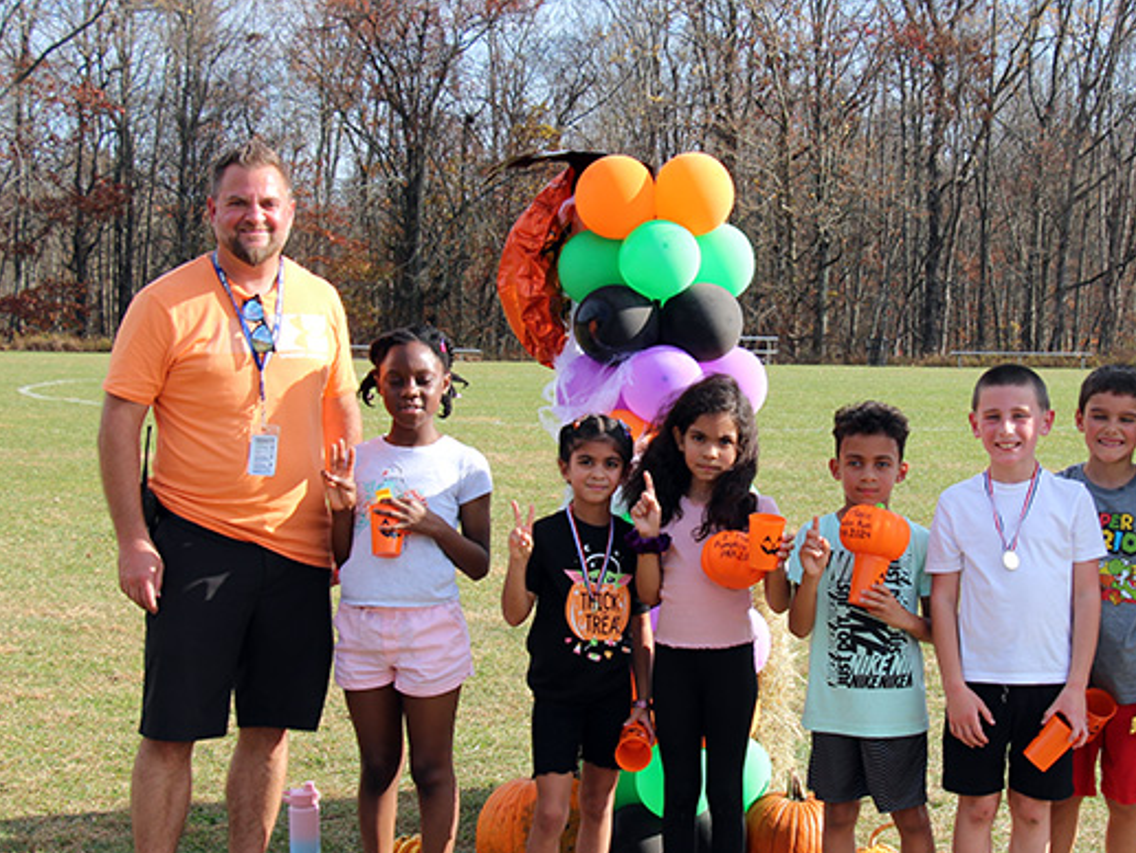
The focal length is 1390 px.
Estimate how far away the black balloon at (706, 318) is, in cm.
456.6
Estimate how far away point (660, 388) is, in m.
4.375
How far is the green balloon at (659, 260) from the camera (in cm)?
448.8
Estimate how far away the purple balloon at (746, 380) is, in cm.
473.4
